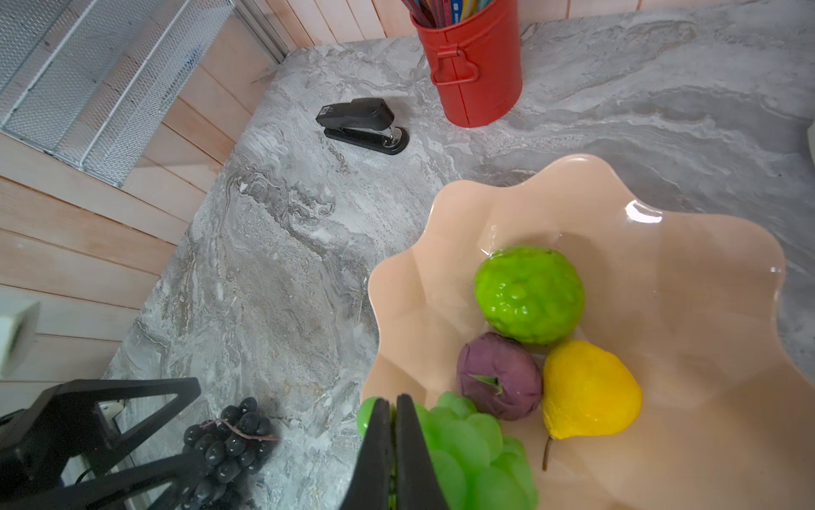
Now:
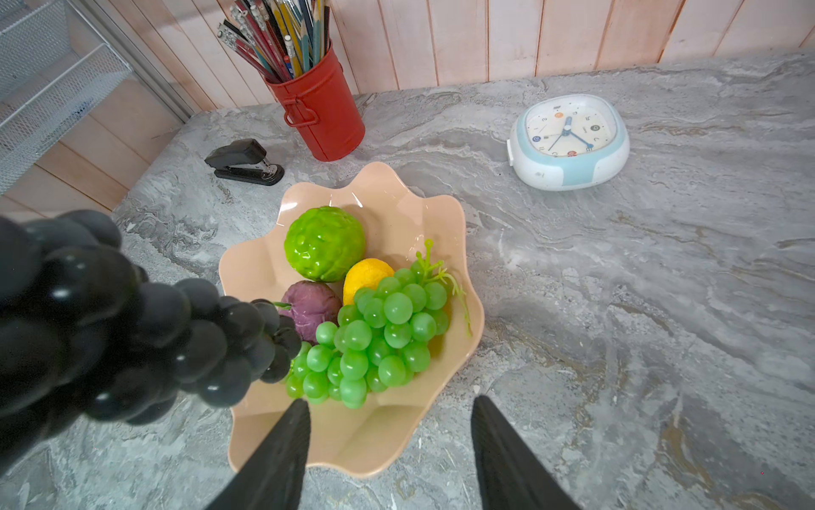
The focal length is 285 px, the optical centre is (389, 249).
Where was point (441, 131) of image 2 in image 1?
[656, 91]
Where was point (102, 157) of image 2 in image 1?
[208, 106]
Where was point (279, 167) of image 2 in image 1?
[403, 131]
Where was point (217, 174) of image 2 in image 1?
[326, 133]
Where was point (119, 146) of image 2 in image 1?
[222, 94]
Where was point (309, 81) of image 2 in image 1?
[479, 25]
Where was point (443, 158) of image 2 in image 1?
[660, 138]
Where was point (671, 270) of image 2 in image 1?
out of view
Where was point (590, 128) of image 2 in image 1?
out of view
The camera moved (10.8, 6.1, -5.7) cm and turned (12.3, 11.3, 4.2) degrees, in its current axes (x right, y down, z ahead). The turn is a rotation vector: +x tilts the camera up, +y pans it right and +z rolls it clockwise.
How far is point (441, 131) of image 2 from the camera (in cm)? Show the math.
Match in image 1: (656, 91)
Lens distortion: small, but non-square pixels can throw off triangulation
Depth by eye: about 38.1 cm
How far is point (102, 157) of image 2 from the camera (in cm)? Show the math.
Match in image 1: (208, 106)
Lens distortion: small, but non-square pixels can throw off triangulation
Depth by eye: about 59.2 cm
